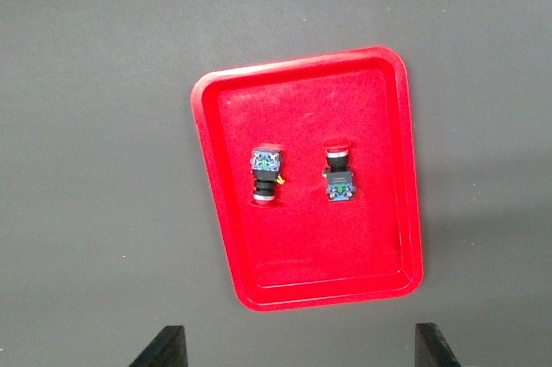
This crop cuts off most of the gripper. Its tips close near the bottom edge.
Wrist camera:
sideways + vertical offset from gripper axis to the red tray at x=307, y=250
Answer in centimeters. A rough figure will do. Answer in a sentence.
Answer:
Move 2 cm left and 4 cm down.
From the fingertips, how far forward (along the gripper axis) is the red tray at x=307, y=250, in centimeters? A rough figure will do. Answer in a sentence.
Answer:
It's 40 cm.
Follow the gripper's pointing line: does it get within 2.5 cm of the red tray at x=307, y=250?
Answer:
No
